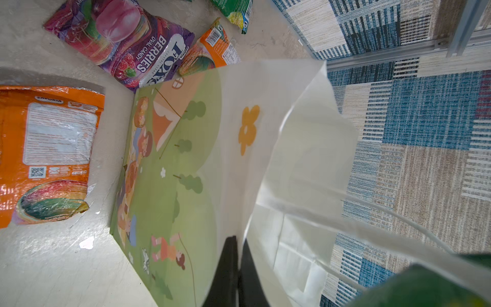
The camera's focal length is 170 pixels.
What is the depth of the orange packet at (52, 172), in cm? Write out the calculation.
True size ≈ 14.5 cm
Endpoints: (52, 86), (52, 220)
Size in the image = 220 - 86 = 134 px
Depth = focal length × true size / size in the image = 170 × 14.5 / 134 = 18.4 cm
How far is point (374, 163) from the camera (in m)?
0.63
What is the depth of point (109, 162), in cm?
25.4
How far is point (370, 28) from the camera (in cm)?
54.7
